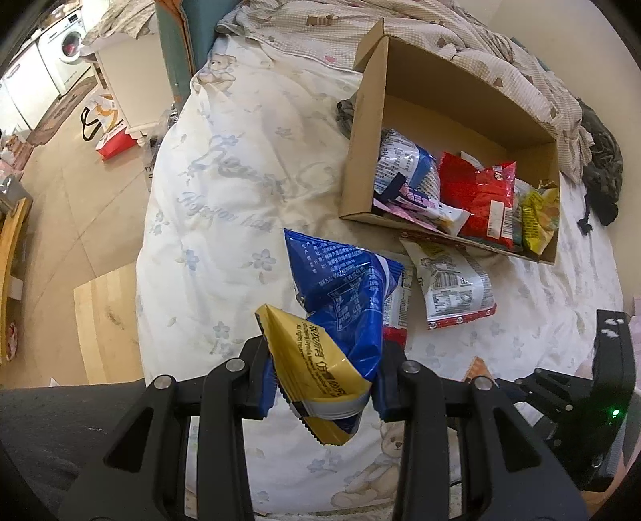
**Question:** How far off is the surface at [205, 202] from whoever took this picture?
**Answer:** Maybe 23.7 centimeters.

**Question:** farther from camera: the surface at [305, 455] or the surface at [305, 370]?
**Answer:** The surface at [305, 455], by depth.

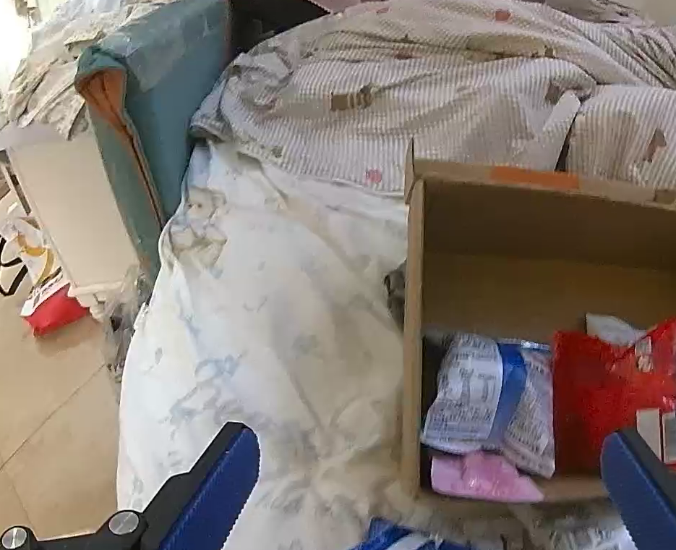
**Question:** How far off is the surface at [113, 385] from whoever took this picture?
**Answer:** Maybe 78.9 centimeters.

**Question:** farther from camera: the surface at [184, 511] or the surface at [484, 381]?
**Answer:** The surface at [484, 381], by depth.

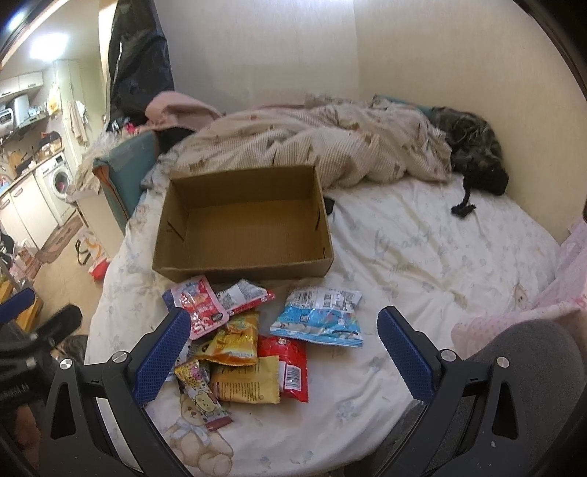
**Question:** How far off is the surface at [146, 74] from whoever took this picture?
**Answer:** Maybe 75.9 centimeters.

**Question:** farther from camera: the surface at [299, 294] or the surface at [164, 368]?
**Answer:** The surface at [299, 294], by depth.

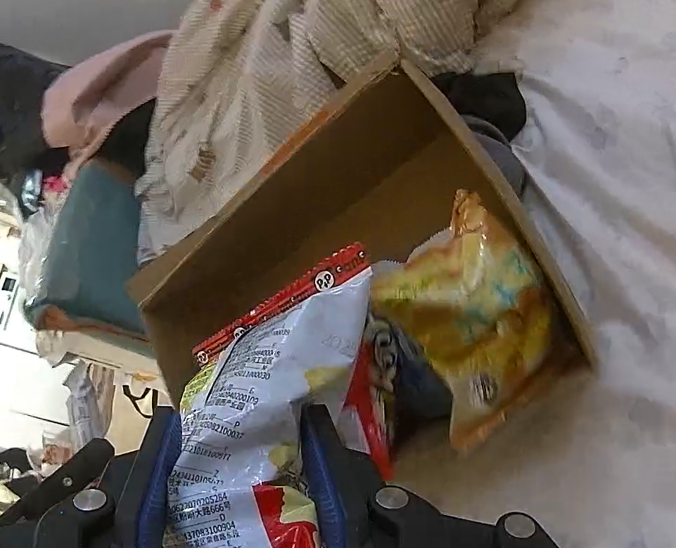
**Question:** How far off is the surface at [230, 274] from whoever took this picture?
**Answer:** Maybe 35.5 centimeters.

**Question:** farther from camera: the surface at [397, 187] or the surface at [184, 72]?
**Answer:** The surface at [184, 72], by depth.

